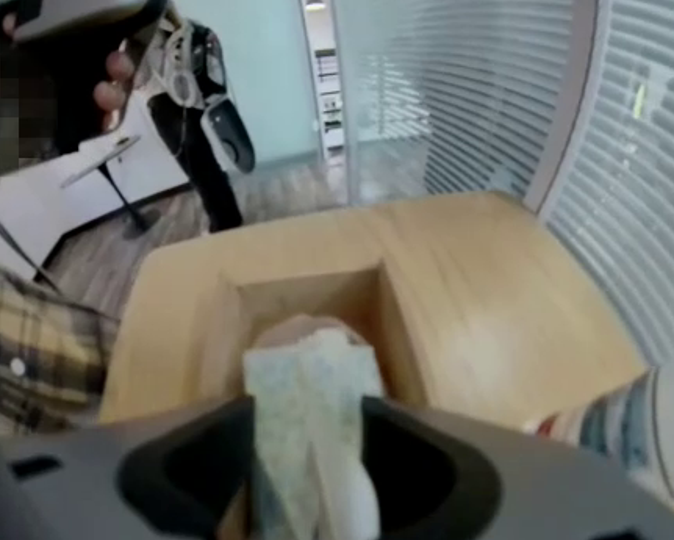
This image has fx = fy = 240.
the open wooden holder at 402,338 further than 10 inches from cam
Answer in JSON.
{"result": false}

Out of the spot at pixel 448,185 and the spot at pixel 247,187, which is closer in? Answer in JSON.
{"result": "spot at pixel 448,185"}

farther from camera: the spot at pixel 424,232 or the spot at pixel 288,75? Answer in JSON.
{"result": "spot at pixel 288,75"}

